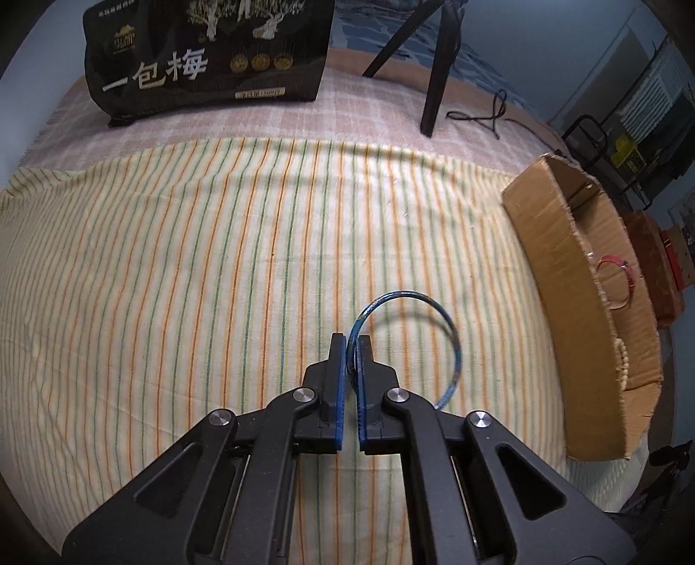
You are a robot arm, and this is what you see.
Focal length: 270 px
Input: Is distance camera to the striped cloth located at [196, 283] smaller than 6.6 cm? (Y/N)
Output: N
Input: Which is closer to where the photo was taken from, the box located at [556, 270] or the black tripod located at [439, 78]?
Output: The box
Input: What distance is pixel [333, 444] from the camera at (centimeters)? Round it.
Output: Roughly 7 cm
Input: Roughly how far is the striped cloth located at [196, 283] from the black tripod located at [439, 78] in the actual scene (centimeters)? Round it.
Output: Roughly 28 cm
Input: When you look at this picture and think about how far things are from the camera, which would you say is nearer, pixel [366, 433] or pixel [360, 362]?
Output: Pixel [366, 433]
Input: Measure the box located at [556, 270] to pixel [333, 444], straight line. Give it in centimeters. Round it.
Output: Roughly 19 cm
